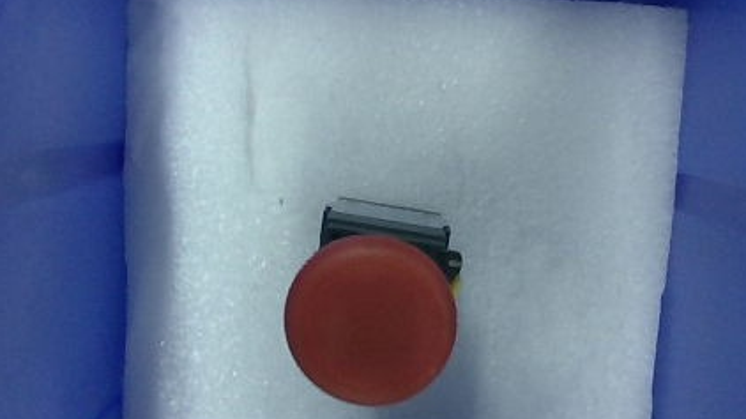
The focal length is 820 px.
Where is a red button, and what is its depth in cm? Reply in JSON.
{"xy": [370, 304], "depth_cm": 17.7}
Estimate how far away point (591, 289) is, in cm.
25.4
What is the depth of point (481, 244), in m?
0.253
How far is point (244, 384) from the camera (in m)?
0.258
